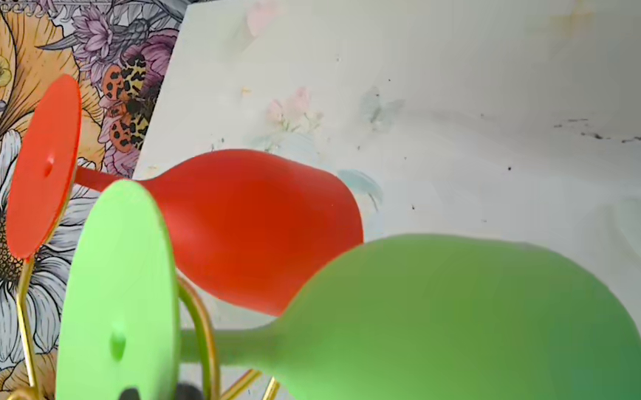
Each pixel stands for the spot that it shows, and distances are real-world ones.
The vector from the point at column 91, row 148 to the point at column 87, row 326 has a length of 68.1 cm.
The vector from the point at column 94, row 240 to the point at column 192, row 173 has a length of 10.6 cm.
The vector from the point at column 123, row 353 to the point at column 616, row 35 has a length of 37.7 cm.
